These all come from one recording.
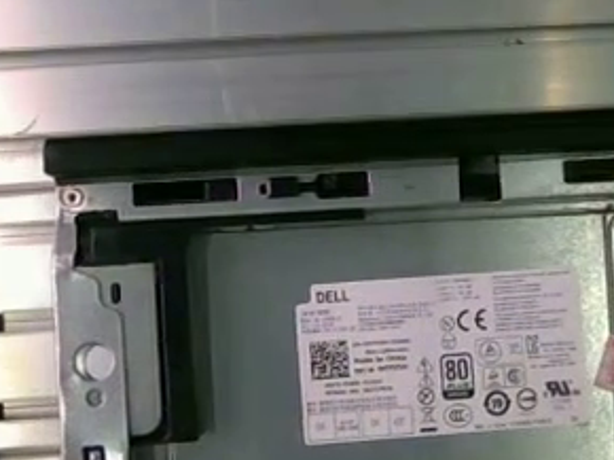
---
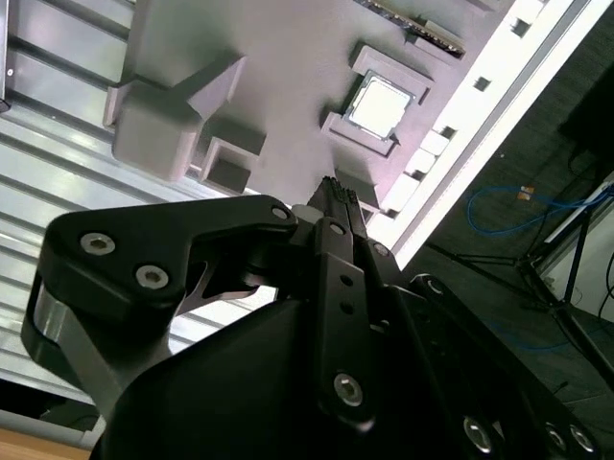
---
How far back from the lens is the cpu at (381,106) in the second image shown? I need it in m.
It's about 0.260 m away.

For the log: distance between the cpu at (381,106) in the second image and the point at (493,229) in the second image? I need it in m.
Somewhere around 1.217 m.

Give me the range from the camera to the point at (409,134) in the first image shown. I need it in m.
0.219 m, roughly.

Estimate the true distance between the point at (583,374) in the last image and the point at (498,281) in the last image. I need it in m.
It's about 1.047 m.

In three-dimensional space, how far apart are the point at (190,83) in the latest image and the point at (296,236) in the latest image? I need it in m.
I get 0.106 m.

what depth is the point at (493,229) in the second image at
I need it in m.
1.314 m, roughly.

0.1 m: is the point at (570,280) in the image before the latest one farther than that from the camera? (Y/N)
Y

